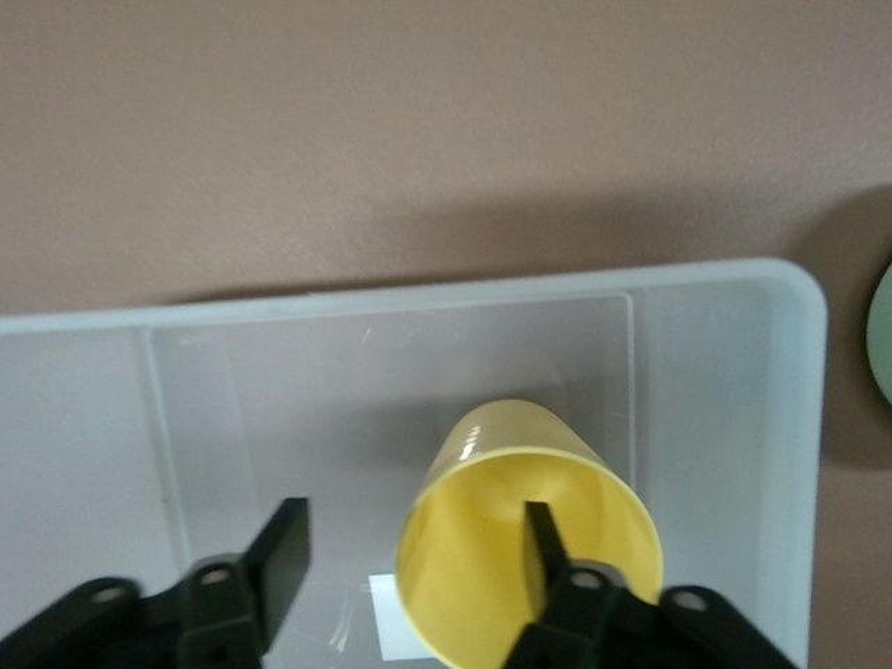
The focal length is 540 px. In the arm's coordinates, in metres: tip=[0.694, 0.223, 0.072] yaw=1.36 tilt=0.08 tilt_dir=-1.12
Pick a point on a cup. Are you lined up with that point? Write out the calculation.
Cup: at (453, 572)
Spot straight below the gripper: (416, 544)
Gap right in the image ≈ 0.009 m
Gap up in the image ≈ -0.024 m
Image right, in the arm's axes = (cos(yaw), sin(yaw)) = (cos(1.36), sin(1.36)) = (0.209, 0.978)
Image up, in the arm's axes = (-sin(yaw), cos(yaw)) = (-0.978, 0.209)
Move = gap right × image right + gap up × image up = 0.009 × (0.209, 0.978) + (-0.024) × (-0.978, 0.209) = (0.025, 0.004) m
Target = tip + move = (0.694, 0.223) + (0.025, 0.004) = (0.719, 0.227) m
Distance to move = √(0.025² + 0.004²) = 0.025 m
Lined up (within 0.02 m)? 0.025 ≥ 0.02, so no
